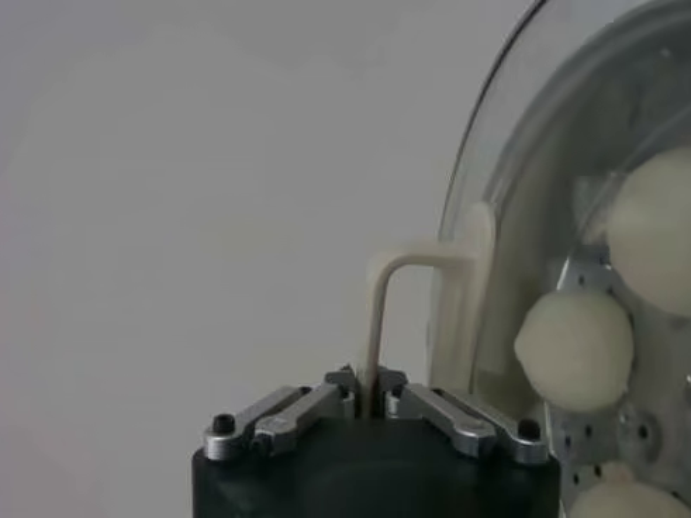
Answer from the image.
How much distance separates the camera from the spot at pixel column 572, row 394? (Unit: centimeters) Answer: 25.7 cm
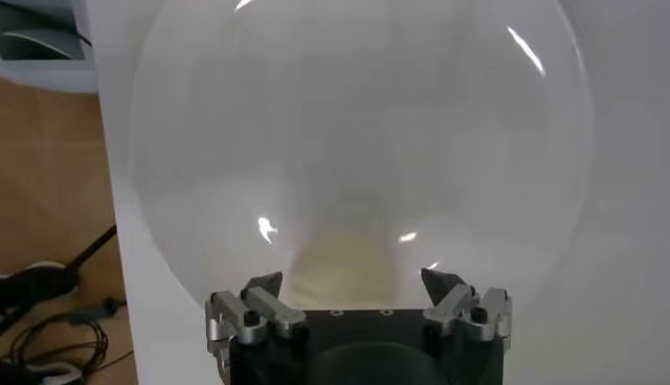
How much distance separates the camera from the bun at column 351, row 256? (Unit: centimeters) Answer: 26.5 cm
